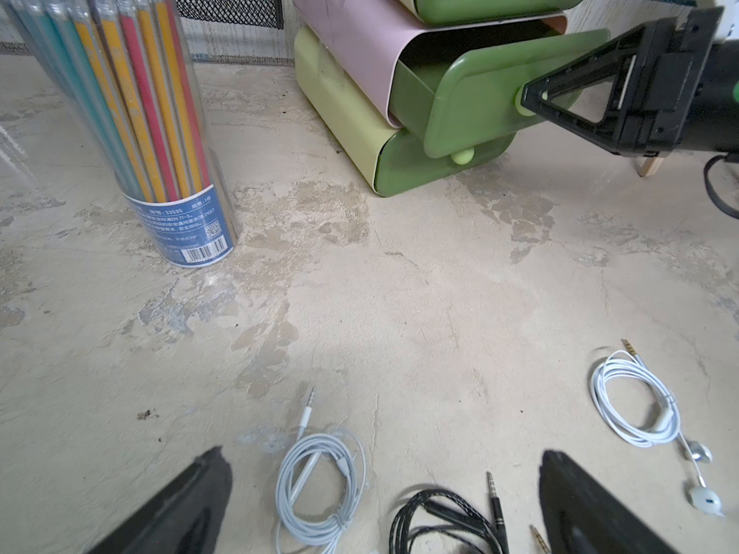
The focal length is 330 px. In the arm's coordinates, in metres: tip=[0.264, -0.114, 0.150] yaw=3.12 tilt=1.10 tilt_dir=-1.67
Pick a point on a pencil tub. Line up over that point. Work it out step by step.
Pencil tub: pixel (113, 59)
Where the gripper would land: (353, 501)
Gap right in the image ≈ -0.132 m
Gap up in the image ≈ 0.151 m
Image right, in the arm's axes = (cos(yaw), sin(yaw)) = (cos(3.12), sin(3.12)) = (-1.000, 0.022)
Image up, in the arm's axes = (-sin(yaw), cos(yaw)) = (-0.022, -1.000)
Move = gap right × image right + gap up × image up = -0.132 × (-1.000, 0.022) + 0.151 × (-0.022, -1.000) = (0.129, -0.154) m
New position = tip + move = (0.264, -0.114) + (0.129, -0.154) = (0.393, -0.268) m
Distance to move = √(0.129² + (-0.154)²) = 0.201 m
Lined up already (within 0.02 m)? 0.201 ≥ 0.02, so no
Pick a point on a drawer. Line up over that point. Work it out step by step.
Drawer: pixel (462, 73)
Where the gripper would land: (353, 501)
Gap right in the image ≈ 0.047 m
Gap up in the image ≈ 0.218 m
Image right, in the arm's axes = (cos(yaw), sin(yaw)) = (cos(3.12), sin(3.12)) = (-1.000, 0.022)
Image up, in the arm's axes = (-sin(yaw), cos(yaw)) = (-0.022, -1.000)
Move = gap right × image right + gap up × image up = 0.047 × (-1.000, 0.022) + 0.218 × (-0.022, -1.000) = (-0.052, -0.217) m
New position = tip + move = (0.264, -0.114) + (-0.052, -0.217) = (0.212, -0.331) m
Distance to move = √((-0.052)² + (-0.217)²) = 0.223 m
Lined up already (within 0.02 m)? 0.223 ≥ 0.02, so no
